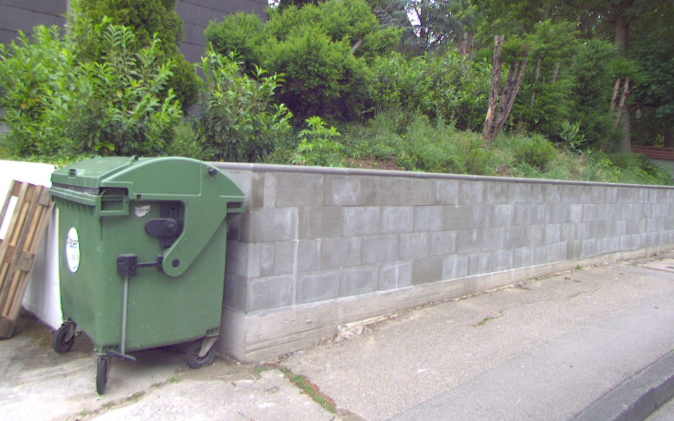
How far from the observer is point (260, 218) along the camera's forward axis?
4066 millimetres

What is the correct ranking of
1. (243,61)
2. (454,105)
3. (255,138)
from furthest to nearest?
(454,105) → (243,61) → (255,138)

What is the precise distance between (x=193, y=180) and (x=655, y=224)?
9.50 metres

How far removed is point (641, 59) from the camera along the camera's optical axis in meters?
18.8

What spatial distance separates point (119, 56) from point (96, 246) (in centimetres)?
247

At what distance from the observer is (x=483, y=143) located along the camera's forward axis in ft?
33.8

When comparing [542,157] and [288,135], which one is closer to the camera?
[288,135]

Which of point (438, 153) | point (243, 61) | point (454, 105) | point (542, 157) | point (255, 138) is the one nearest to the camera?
point (255, 138)

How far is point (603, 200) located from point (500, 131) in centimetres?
355

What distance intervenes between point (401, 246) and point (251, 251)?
1756mm

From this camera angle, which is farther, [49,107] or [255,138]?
[255,138]

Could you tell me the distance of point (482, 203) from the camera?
20.4 ft

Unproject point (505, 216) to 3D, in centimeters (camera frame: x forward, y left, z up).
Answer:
(662, -195, -6)

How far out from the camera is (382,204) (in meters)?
5.06

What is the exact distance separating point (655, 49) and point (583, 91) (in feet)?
19.5

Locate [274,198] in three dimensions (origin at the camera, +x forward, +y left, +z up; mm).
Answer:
(4152, 472, 85)

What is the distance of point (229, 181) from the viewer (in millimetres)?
3747

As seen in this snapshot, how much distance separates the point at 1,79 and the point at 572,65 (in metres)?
13.0

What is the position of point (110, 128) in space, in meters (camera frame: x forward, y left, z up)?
(4.61, 1.95, 0.67)

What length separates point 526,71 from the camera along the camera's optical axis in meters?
13.1

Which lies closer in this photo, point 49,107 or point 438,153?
point 49,107

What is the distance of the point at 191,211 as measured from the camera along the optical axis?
11.6ft

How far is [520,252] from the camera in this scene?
6.95m
